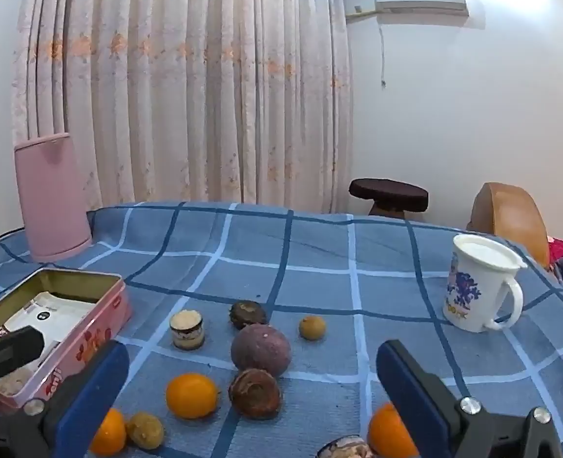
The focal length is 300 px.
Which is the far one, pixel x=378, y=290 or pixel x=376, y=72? Pixel x=376, y=72.
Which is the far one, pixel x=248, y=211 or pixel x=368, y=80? Pixel x=368, y=80.
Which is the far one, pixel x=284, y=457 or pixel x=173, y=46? Pixel x=173, y=46.
